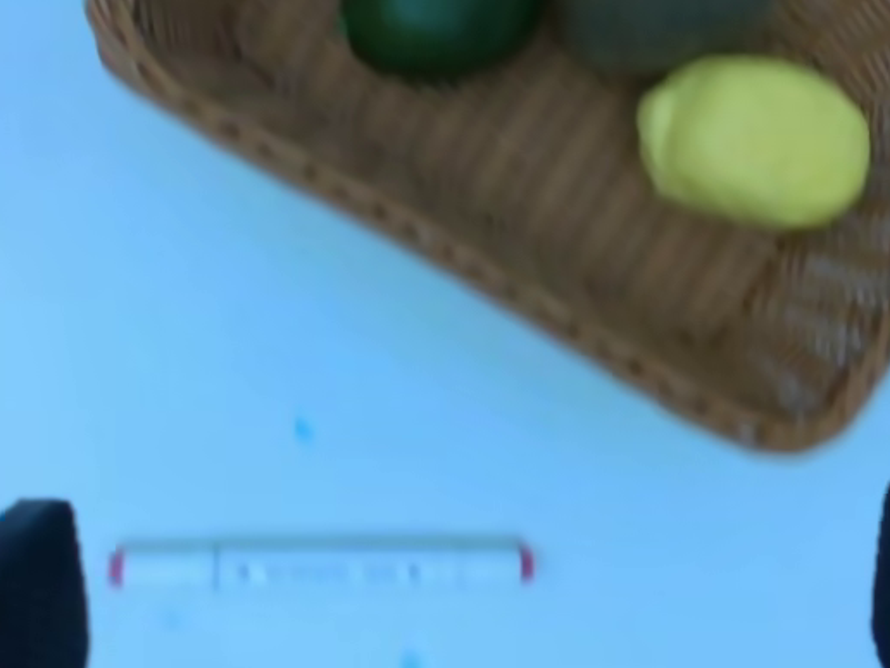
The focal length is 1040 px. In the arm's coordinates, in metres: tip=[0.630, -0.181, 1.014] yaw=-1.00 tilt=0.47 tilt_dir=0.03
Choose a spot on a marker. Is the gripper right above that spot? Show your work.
Marker: at (280, 561)
Going straight down, the gripper lands at: (267, 368)
Gap right in the picture ≈ 0.004 m
Gap up in the picture ≈ -0.073 m
Picture right, in the arm's axes = (cos(yaw), sin(yaw)) = (cos(-1.00), sin(-1.00)) = (0.540, -0.841)
Picture up, in the arm's axes = (-sin(yaw), cos(yaw)) = (0.841, 0.540)
Move = gap right · picture right + gap up · picture up = 0.004 · (0.540, -0.841) + (-0.073) · (0.841, 0.540) = (-0.059, -0.043) m
Goal = tip + move = (0.630, -0.181) + (-0.059, -0.043) = (0.571, -0.224) m
Distance to move = √((-0.059)² + (-0.043)²) = 0.073 m
Lined up (within 0.02 m)? 0.073 ≥ 0.02, so no
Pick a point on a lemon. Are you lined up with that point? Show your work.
Lemon: at (754, 142)
Going straight down, the gripper lands at: (267, 368)
Gap right in the picture ≈ 0.163 m
Gap up in the picture ≈ 0.081 m
Picture right, in the arm's axes = (cos(yaw), sin(yaw)) = (cos(-1.00), sin(-1.00)) = (0.540, -0.841)
Picture up, in the arm's axes = (-sin(yaw), cos(yaw)) = (0.841, 0.540)
Move = gap right · picture right + gap up · picture up = 0.163 · (0.540, -0.841) + 0.081 · (0.841, 0.540) = (0.156, -0.093) m
Goal = tip + move = (0.630, -0.181) + (0.156, -0.093) = (0.786, -0.274) m
Distance to move = √(0.156² + (-0.093)²) = 0.182 m
Lined up (within 0.02 m)? 0.182 ≥ 0.02, so no
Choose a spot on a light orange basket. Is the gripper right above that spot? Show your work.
Light orange basket: at (763, 334)
Going straight down, the gripper lands at: (267, 368)
Gap right in the picture ≈ 0.191 m
Gap up in the picture ≈ 0.012 m
Picture right, in the arm's axes = (cos(yaw), sin(yaw)) = (cos(-1.00), sin(-1.00)) = (0.540, -0.841)
Picture up, in the arm's axes = (-sin(yaw), cos(yaw)) = (0.841, 0.540)
Move = gap right · picture right + gap up · picture up = 0.191 · (0.540, -0.841) + 0.012 · (0.841, 0.540) = (0.113, -0.154) m
Goal = tip + move = (0.630, -0.181) + (0.113, -0.154) = (0.743, -0.335) m
Distance to move = √(0.113² + (-0.154)²) = 0.191 m
Lined up (within 0.02 m)? 0.191 ≥ 0.02, so no
